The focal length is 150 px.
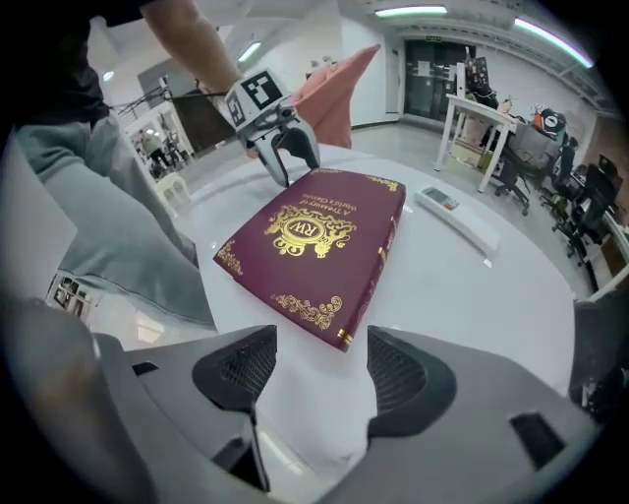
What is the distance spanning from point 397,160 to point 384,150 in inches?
16.96

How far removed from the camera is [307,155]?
0.879 ft

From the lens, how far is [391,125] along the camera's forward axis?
3033 mm

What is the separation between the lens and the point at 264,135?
20.2 centimetres

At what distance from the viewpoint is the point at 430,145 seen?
6.086 feet

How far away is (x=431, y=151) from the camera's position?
5.473 feet

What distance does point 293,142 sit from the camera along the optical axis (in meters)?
0.258

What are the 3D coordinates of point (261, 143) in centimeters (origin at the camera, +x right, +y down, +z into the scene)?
(-9.3, -18.6, 20.7)

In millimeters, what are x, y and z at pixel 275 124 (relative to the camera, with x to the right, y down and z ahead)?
(-70, -216, 197)

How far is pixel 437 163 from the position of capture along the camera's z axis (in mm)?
1180

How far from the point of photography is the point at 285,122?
20.7 cm

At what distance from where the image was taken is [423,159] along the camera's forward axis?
1.446 meters

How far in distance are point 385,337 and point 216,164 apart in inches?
147.53

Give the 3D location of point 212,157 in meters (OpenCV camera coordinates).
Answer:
(-2.152, -1.974, 2.368)

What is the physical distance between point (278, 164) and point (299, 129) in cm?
8.2
